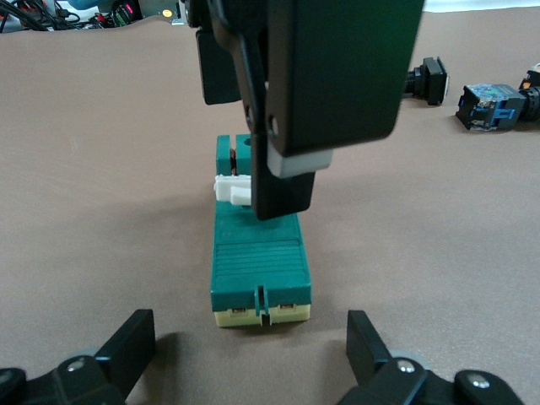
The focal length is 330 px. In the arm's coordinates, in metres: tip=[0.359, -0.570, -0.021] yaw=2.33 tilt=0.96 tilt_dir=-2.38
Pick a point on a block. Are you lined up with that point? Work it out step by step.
Block: at (257, 261)
Going straight down, the gripper lands at: (252, 329)
Gap right in the picture ≈ 0.005 m
Gap up in the picture ≈ 0.011 m
Picture right, in the arm's axes = (cos(yaw), sin(yaw)) = (cos(2.33), sin(2.33)) = (-0.688, 0.725)
Picture up, in the arm's axes = (-sin(yaw), cos(yaw)) = (-0.725, -0.688)
Move = gap right × picture right + gap up × picture up = 0.005 × (-0.688, 0.725) + 0.011 × (-0.725, -0.688) = (-0.011, -0.004) m
Goal = tip + move = (0.359, -0.570) + (-0.011, -0.004) = (0.348, -0.574) m
Distance to move = √((-0.011)² + (-0.004)²) = 0.012 m
Lined up (within 0.02 m)? 0.012 < 0.02, so yes
